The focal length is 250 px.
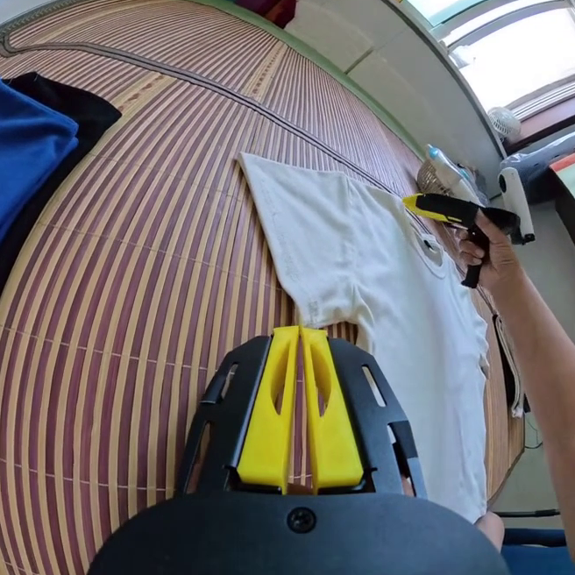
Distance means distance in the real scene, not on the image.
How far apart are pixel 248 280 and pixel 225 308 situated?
0.113ft

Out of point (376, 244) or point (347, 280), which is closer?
point (347, 280)

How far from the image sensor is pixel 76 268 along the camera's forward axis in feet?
0.436

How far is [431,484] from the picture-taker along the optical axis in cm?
25.5

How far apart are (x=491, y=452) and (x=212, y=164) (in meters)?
0.896

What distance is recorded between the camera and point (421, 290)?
390 mm

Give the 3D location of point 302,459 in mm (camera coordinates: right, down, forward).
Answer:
(12, 137, 167)

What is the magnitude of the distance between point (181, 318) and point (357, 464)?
0.143 metres

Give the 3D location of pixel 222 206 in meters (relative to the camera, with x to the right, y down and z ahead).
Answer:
(-0.060, -0.077, 0.224)

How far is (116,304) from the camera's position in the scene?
0.459 feet

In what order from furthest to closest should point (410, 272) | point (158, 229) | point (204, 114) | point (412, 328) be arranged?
point (410, 272)
point (412, 328)
point (204, 114)
point (158, 229)

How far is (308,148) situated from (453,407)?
51.8 centimetres

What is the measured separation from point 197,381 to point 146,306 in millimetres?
61

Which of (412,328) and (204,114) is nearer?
(204,114)

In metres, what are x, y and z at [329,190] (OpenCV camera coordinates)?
(0.056, -0.135, 0.330)

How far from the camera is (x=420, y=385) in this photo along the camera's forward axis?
29.8 centimetres

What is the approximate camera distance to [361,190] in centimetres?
37.9

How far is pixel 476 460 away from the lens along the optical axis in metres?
0.370

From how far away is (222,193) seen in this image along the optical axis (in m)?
0.230

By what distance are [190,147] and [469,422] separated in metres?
0.668

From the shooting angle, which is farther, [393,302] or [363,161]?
[363,161]

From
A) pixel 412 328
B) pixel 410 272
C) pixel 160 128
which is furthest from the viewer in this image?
pixel 410 272

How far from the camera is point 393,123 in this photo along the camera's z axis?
1.123 m
